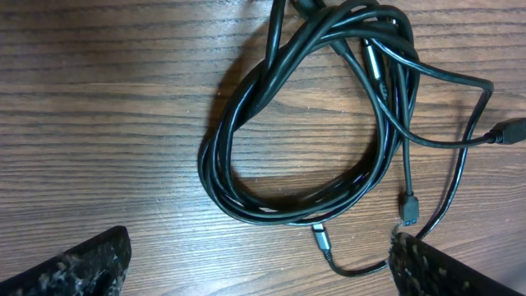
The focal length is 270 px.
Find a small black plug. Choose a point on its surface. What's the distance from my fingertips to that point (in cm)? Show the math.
Where the fingertips would meet: at (261, 243), depth ≈ 9.5 cm
Small black plug: at (508, 131), depth ≈ 18.3 cm
Forward = object depth - fingertip depth = 18.3 - 9.5 = 8.8 cm
Right of the fingertips ≈ 17.0 cm
Down from the fingertips ≈ -4.6 cm
Distance = √(forward² + right² + down²) = √(8.8² + 17.0² + (-4.6)²) = 19.7 cm
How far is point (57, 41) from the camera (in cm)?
11.7
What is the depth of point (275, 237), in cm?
21.4
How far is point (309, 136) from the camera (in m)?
0.174
